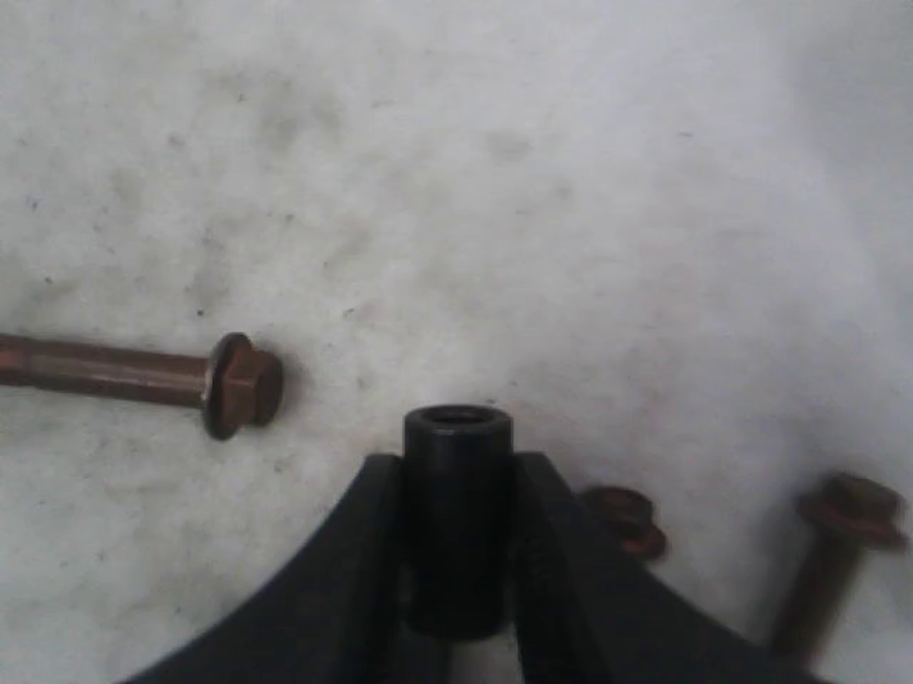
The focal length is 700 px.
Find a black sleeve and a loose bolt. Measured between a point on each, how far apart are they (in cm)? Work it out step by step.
Black sleeve: pixel (457, 519), depth: about 10.5 cm
Loose bolt: pixel (144, 376), depth: about 13.2 cm
Difference in the image plane: about 6.1 cm
Depth difference = 13.2 - 10.5 = 2.7 cm
Straight-line distance = sqrt(difference in the image plane^2 + depth difference^2) = sqrt(6.1^2 + 2.7^2) = 6.7 cm
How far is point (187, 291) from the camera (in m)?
0.139
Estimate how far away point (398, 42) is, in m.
0.132
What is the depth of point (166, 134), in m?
0.135
